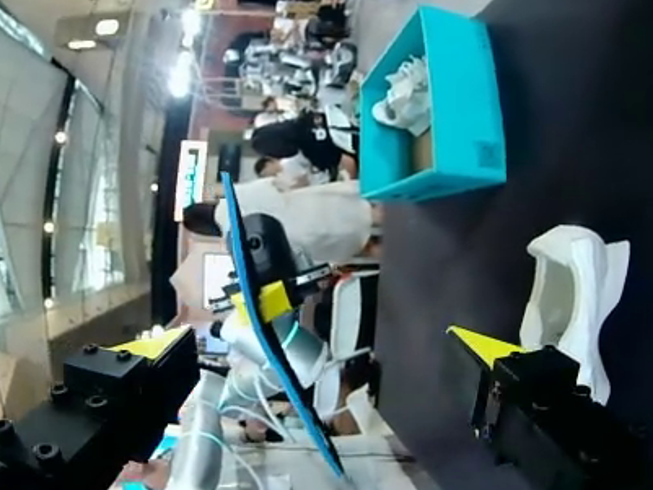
### the depth at the shoe at x=575, y=288? Use centimeters. Use a full sentence.
The distance from the camera to the shoe at x=575, y=288 is 26.7 cm.

### the depth at the insole at x=277, y=362? Use centimeters. Use a full sentence.
The distance from the camera to the insole at x=277, y=362 is 25.4 cm.

### the depth at the surface at x=173, y=41? Use centimeters. Use a full sentence.
The distance from the camera to the surface at x=173, y=41 is 557.0 cm.

### the depth at the surface at x=376, y=375? Use centimeters. Use a full sentence.
The distance from the camera to the surface at x=376, y=375 is 103.4 cm.

### the depth at the surface at x=38, y=301? Use centimeters. Use a full sentence.
The distance from the camera to the surface at x=38, y=301 is 413.0 cm.

### the depth at the surface at x=92, y=248? Use centimeters. Use a full sentence.
The distance from the camera to the surface at x=92, y=248 is 563.1 cm.

### I want to know how far the surface at x=489, y=51 is from the camera. Use centimeters. Use a full sentence.
The z-distance from the camera to the surface at x=489, y=51 is 47.9 cm.

